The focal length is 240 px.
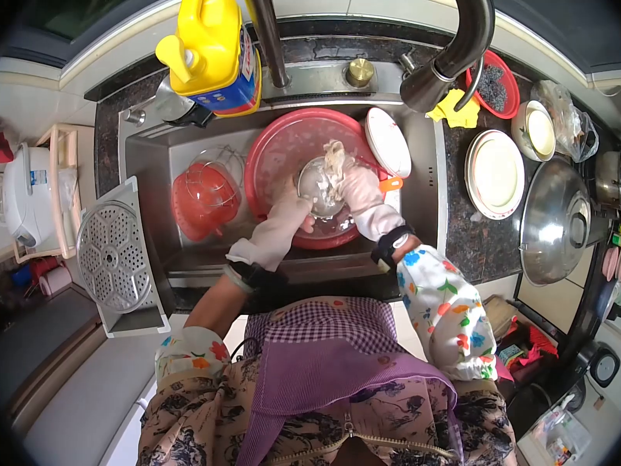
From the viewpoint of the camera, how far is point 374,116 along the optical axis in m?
0.517

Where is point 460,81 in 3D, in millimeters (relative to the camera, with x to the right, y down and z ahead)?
(334, -341, 375)

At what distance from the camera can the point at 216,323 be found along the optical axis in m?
0.328

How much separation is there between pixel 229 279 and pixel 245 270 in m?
0.032

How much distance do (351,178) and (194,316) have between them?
1.153 ft

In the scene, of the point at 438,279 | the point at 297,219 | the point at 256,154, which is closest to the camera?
the point at 438,279

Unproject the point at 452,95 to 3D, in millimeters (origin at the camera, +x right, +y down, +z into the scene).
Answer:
(291, -284, 366)

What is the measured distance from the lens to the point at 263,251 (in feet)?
1.151

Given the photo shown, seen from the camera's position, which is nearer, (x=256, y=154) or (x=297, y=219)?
(x=297, y=219)

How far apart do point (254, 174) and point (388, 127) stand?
13.95 inches

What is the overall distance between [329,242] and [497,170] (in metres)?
0.425

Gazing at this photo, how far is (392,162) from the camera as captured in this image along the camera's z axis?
54.0 cm

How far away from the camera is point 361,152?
0.529 m

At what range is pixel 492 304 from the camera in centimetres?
119.6

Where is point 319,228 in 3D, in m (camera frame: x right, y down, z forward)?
(0.022, -0.011, 0.559)

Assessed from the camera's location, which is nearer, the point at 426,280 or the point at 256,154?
the point at 426,280

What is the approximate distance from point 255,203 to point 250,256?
8.36 inches

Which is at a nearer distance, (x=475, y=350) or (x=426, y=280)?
(x=475, y=350)

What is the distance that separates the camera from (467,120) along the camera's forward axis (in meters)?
0.384

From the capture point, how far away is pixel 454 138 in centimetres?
41.0

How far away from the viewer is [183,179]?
58.6 centimetres

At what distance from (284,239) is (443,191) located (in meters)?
0.343

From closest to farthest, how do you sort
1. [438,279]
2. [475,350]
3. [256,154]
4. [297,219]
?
[475,350]
[438,279]
[297,219]
[256,154]
